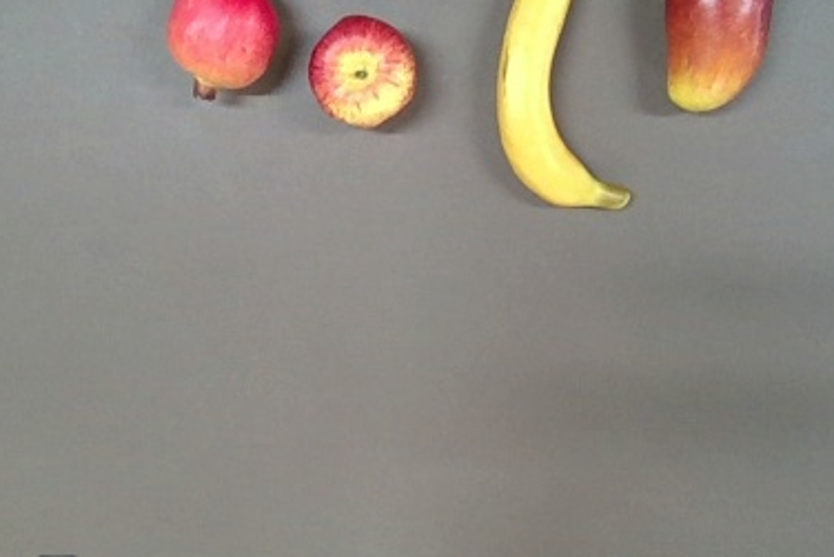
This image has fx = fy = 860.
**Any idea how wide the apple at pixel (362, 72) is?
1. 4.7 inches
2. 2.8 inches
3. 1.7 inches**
2

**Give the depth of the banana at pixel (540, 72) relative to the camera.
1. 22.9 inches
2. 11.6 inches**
1

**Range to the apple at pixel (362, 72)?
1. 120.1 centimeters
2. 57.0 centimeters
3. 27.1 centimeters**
2

